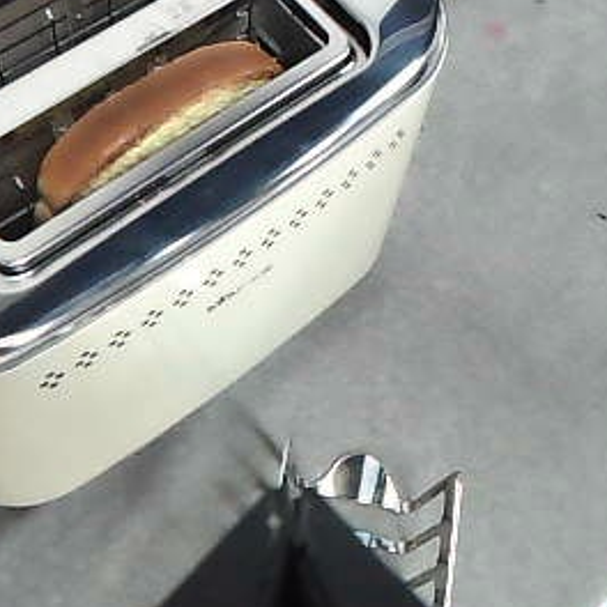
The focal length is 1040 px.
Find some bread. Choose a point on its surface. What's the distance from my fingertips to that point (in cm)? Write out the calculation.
Where the fingertips would meet: at (290, 520), depth ≈ 13.3 cm
Bread: at (148, 113), depth ≈ 35.4 cm
Forward = object depth − fingertip depth = 35.4 − 13.3 = 22.1 cm
Right of the fingertips ≈ -4.8 cm
Down from the fingertips ≈ -9.3 cm
Total distance = √(forward² + right² + down²) = √(22.1² + (-4.8)² + (-9.3)²) = 24.5 cm
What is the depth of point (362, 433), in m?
0.506
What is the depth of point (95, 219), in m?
0.336
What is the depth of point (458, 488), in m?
0.473
